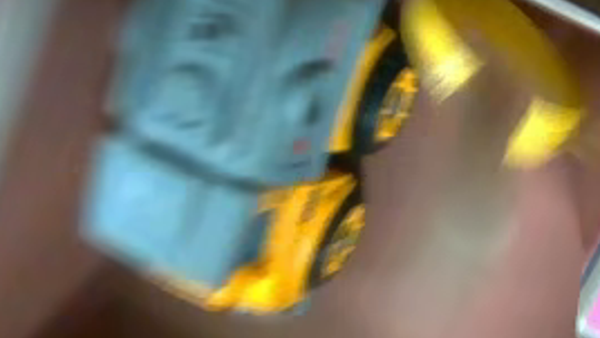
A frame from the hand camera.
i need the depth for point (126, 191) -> Roughly 0.177 meters
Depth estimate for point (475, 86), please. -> Roughly 0.210 meters
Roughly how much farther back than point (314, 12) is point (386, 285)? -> Roughly 0.073 meters
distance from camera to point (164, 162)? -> Roughly 0.171 meters
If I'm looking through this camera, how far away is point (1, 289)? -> Roughly 0.208 meters
